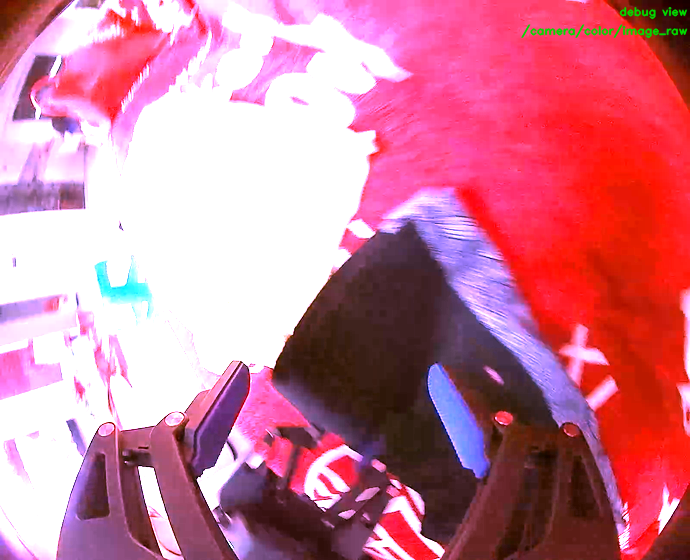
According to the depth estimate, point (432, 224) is 201 millimetres from the camera.
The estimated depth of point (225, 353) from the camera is 268 millimetres.
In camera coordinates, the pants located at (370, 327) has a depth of 207 millimetres.
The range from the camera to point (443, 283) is 208 millimetres.
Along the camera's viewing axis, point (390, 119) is 223 millimetres out.
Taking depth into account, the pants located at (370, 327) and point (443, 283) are 70 millimetres apart.
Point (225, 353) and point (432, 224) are 245 millimetres apart.
